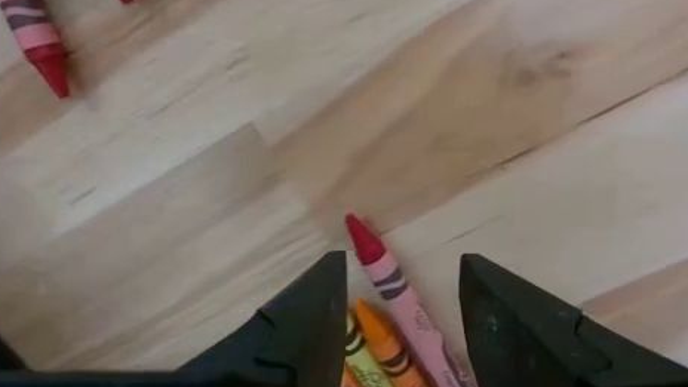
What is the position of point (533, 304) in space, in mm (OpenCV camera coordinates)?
(31, 18, 78)

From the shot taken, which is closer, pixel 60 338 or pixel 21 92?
pixel 21 92

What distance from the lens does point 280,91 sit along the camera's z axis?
0.12 metres

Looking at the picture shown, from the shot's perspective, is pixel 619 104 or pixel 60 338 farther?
pixel 60 338

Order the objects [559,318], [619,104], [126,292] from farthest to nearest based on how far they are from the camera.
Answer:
[126,292], [619,104], [559,318]

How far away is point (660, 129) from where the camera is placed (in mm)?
112

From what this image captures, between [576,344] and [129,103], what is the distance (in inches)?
4.54

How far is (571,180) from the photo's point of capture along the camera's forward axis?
11.9 cm

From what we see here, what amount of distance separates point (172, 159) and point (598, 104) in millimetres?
109

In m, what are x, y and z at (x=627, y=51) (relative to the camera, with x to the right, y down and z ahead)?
(0.065, -0.033, 0.107)

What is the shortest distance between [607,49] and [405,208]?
0.06 metres

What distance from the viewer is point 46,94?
128mm

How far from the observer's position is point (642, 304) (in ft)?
0.42

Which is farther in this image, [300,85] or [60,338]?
[60,338]

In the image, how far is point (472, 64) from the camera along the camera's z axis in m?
0.11

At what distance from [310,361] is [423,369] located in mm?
84

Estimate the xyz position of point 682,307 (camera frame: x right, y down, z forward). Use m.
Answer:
(0.093, 0.031, 0.127)

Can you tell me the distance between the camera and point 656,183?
116 millimetres

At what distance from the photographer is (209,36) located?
0.12 meters

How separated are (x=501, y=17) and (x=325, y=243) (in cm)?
7.3

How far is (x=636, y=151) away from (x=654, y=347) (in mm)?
59

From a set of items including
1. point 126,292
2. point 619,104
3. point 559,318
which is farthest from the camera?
point 126,292

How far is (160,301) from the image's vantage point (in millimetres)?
147
